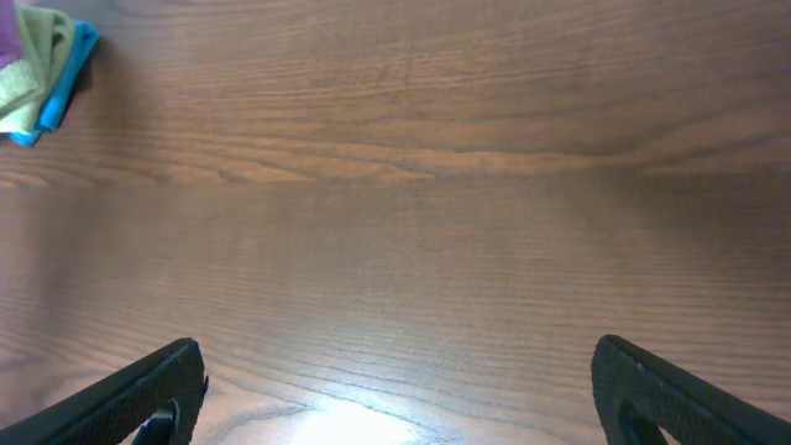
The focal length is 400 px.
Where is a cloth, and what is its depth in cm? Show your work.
Position in the image: (87, 36)
Edges: (27, 145), (93, 27)
Apparent size = √((93 - 27)² + (145 - 27)²) = 135 px
Real size ≈ 16.3 cm
Depth = focal length × real size / apparent size = 400 × 16.3 / 135 = 48.3 cm
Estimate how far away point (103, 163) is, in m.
0.44
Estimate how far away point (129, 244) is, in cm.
39.9
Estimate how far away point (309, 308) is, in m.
0.32
